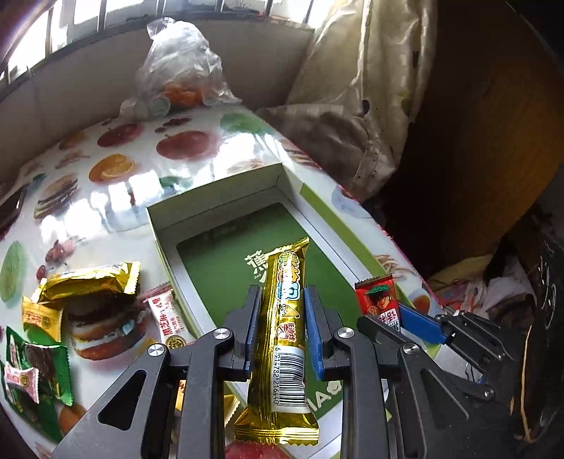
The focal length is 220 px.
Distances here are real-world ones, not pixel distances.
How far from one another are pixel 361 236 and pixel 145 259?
0.221 metres

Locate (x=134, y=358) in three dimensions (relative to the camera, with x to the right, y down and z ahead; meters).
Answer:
(-0.113, 0.093, 0.119)

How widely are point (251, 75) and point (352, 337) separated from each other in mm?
628

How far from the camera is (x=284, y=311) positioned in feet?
0.340

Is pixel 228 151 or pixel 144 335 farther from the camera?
pixel 228 151

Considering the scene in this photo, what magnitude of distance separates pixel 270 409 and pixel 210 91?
418 mm

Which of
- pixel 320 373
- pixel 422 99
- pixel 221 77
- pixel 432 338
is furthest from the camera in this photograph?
pixel 422 99

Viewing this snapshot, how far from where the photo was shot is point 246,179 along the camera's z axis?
21.1 centimetres

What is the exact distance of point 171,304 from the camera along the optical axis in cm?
13.7

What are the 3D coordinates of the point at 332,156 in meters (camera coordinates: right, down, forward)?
(0.135, -0.211, 0.530)

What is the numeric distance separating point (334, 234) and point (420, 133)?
619mm

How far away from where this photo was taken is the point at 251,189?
22.6 centimetres

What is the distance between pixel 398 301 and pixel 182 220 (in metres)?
0.203

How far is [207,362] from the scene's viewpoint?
6.2cm

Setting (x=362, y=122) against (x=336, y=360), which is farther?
(x=362, y=122)

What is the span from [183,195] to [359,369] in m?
0.179

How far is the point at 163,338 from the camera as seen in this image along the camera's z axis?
0.116 m

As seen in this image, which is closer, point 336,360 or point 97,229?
point 336,360

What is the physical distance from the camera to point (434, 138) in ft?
1.858

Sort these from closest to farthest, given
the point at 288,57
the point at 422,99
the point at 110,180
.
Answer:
the point at 110,180 < the point at 422,99 < the point at 288,57

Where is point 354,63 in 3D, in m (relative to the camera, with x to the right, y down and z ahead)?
(0.213, -0.499, 0.448)

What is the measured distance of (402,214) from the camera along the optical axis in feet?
2.563

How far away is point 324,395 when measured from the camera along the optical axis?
13.2 cm
